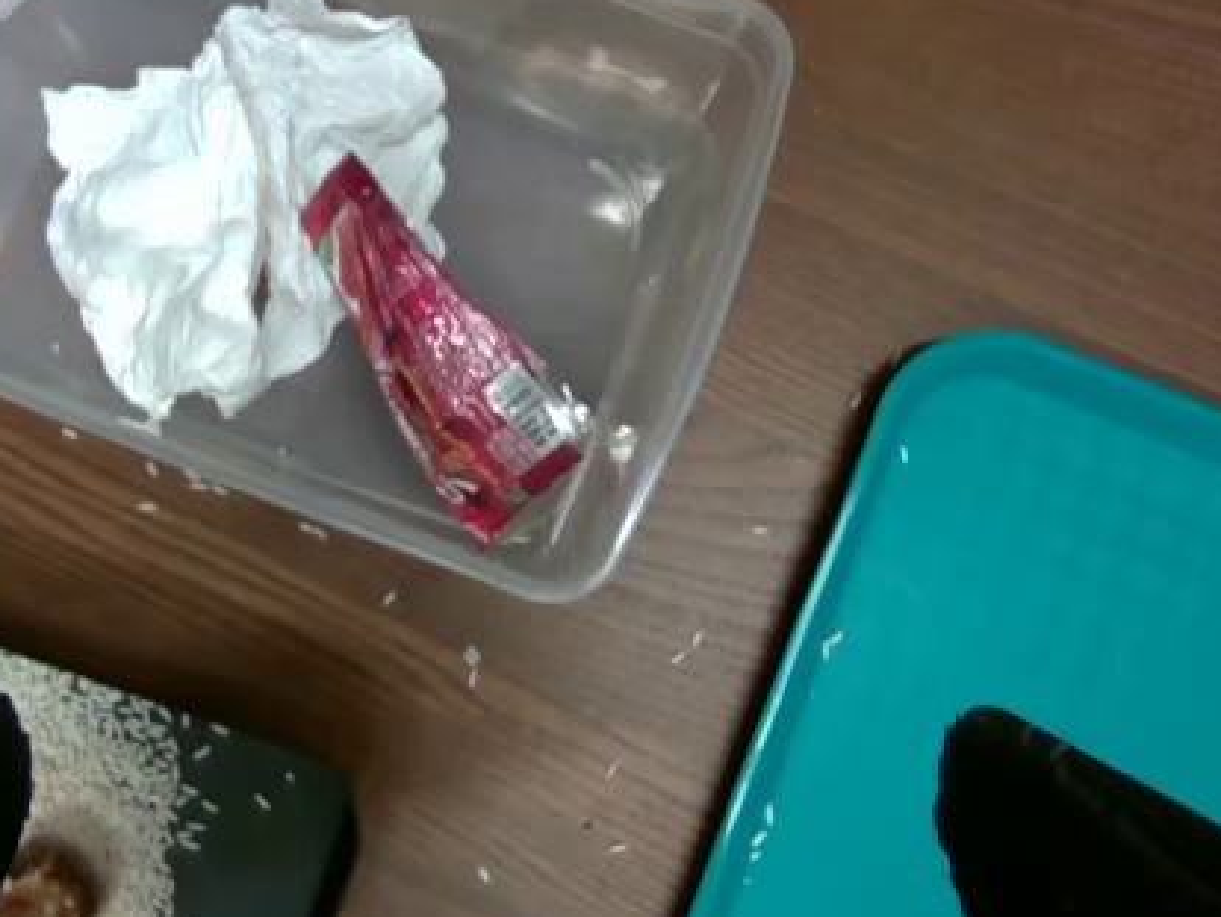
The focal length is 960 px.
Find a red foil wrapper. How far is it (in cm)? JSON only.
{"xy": [494, 423], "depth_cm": 34.4}
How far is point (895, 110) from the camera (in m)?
0.390
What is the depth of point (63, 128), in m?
0.364
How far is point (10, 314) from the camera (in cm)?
36.7
